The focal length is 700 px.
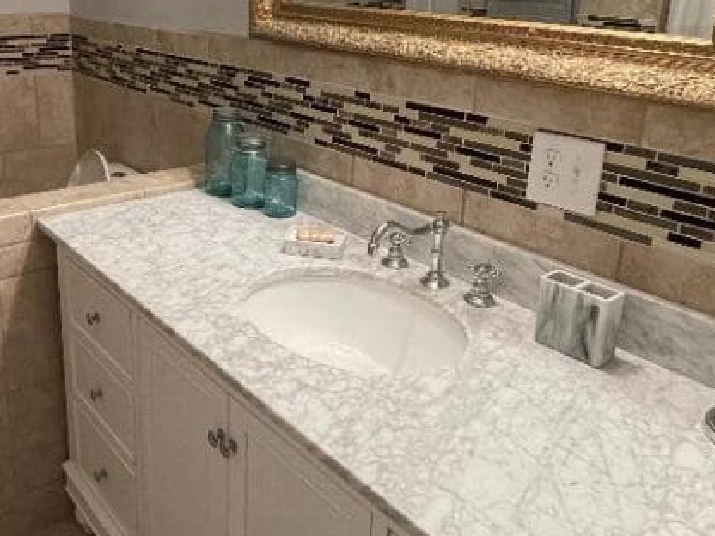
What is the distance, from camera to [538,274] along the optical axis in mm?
1206

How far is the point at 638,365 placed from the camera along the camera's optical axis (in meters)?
1.11

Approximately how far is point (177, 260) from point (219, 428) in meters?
0.36

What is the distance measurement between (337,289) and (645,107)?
1.97 ft

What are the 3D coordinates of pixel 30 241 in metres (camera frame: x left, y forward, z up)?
(0.72, 1.42, 0.06)

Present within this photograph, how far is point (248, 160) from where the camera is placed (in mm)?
1548

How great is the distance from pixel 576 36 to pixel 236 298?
67 centimetres

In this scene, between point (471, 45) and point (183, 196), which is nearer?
point (471, 45)

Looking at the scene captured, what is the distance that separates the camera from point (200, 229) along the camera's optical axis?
56.6 inches

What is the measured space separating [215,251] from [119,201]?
339 mm

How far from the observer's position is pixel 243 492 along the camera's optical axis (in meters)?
1.06

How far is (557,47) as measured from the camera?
1.07m

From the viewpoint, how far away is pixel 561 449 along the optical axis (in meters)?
0.91

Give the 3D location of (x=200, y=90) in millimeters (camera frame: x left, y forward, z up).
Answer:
(430, 1767, 481)

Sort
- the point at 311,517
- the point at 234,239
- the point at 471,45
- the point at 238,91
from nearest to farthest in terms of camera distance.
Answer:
the point at 311,517 → the point at 471,45 → the point at 234,239 → the point at 238,91

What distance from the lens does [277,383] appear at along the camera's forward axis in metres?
0.96

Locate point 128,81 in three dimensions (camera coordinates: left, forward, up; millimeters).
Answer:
(724, 2020, 585)

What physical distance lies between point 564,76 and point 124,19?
1419 mm

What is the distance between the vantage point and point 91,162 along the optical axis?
6.71 ft

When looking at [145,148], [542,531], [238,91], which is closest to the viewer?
[542,531]

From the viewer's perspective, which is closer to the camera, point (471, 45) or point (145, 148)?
point (471, 45)

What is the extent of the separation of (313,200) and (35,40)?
132 centimetres

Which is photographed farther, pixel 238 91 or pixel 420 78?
pixel 238 91
